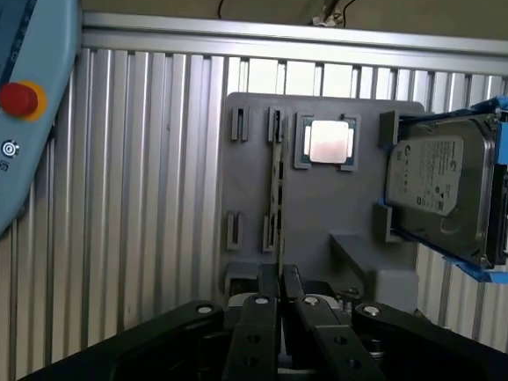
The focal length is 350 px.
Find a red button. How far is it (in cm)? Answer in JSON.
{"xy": [18, 99], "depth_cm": 30.1}
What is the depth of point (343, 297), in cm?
31.6
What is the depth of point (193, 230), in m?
0.374
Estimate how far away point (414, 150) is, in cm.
30.5
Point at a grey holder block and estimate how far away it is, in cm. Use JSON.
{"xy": [388, 282], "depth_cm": 23.1}
